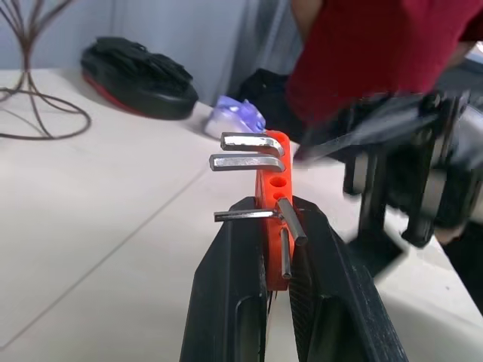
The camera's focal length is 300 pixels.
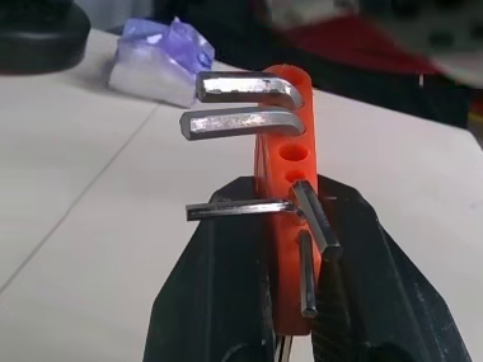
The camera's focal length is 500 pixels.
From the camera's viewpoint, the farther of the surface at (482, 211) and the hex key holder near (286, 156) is the surface at (482, 211).
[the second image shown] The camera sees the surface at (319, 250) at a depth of 68 mm.
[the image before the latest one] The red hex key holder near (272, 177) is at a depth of 85 mm.
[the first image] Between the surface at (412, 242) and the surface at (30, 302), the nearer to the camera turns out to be the surface at (412, 242).
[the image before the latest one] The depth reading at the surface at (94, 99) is 500 mm.
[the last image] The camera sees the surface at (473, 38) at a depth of 114 mm.
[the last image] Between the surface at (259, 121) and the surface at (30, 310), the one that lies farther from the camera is the surface at (30, 310).
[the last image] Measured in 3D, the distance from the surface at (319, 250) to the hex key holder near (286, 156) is 22 mm.
